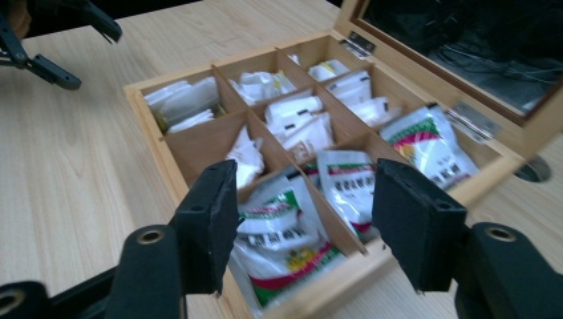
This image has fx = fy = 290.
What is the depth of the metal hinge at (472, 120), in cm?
23.0
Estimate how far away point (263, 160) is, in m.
0.227
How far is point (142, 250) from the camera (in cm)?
6.1
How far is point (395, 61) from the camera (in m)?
0.276
